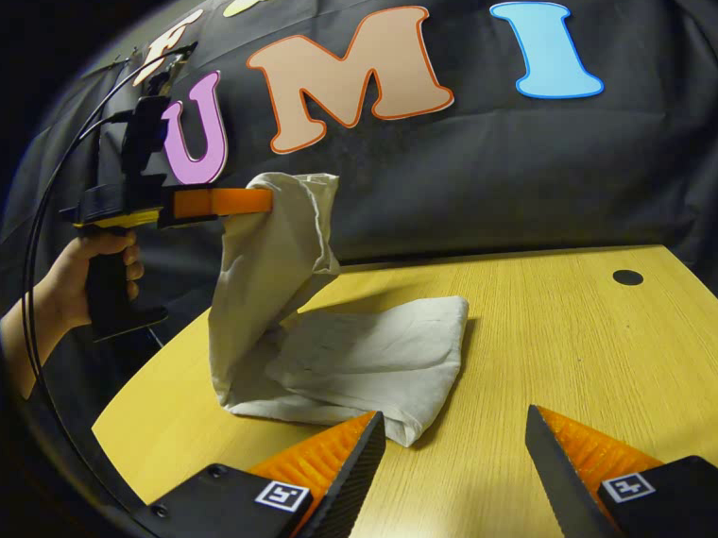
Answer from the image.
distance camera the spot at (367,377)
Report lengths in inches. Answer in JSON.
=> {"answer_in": 12.8}
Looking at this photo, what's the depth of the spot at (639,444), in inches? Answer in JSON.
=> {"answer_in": 5.2}
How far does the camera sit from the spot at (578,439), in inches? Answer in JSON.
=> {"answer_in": 3.2}
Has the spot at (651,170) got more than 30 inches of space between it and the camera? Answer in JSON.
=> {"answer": false}
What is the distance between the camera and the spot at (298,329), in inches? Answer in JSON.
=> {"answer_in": 18.2}
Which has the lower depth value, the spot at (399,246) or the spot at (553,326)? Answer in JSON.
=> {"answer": "spot at (553,326)"}
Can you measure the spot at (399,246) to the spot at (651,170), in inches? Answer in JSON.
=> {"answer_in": 22.2}
